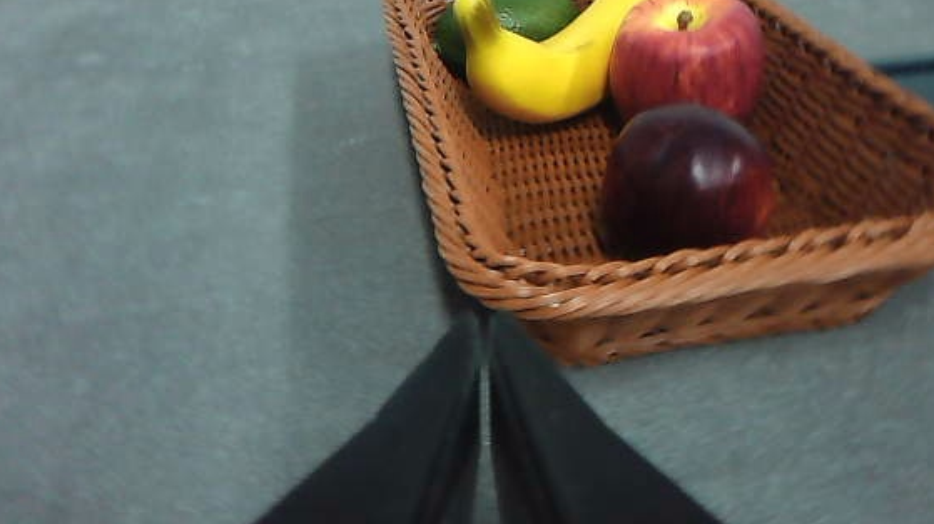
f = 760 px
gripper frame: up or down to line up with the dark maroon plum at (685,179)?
Down
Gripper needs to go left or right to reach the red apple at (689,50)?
Right
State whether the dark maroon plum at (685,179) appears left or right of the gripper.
Right
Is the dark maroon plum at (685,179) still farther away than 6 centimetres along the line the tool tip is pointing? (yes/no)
Yes
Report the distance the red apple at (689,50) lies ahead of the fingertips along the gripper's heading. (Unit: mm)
~214 millimetres
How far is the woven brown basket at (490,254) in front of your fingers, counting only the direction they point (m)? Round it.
~0.09 metres
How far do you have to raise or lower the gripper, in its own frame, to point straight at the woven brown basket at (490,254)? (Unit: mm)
35 millimetres down
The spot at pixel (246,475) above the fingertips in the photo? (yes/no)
No
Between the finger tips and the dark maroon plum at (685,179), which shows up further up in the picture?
The dark maroon plum at (685,179)
